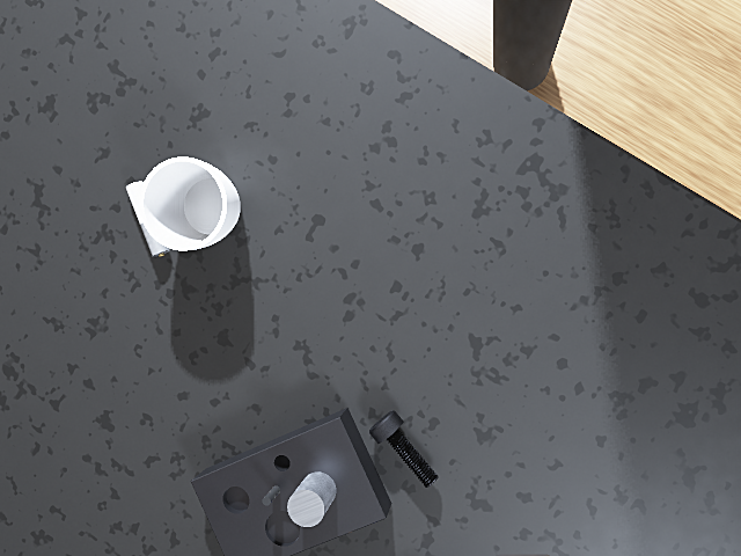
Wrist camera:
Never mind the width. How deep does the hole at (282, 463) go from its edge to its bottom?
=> roughly 1.0 centimeters
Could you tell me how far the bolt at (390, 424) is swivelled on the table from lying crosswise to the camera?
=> roughly 49 deg
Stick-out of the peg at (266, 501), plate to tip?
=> roughly 1.7 centimeters
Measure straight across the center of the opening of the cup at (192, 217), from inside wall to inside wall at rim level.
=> roughly 4.4 centimeters
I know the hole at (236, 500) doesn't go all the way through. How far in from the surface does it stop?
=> roughly 0.5 centimeters
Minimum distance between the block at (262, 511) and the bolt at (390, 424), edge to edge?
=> roughly 0.8 centimeters
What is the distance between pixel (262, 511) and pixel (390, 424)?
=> roughly 8.9 centimeters
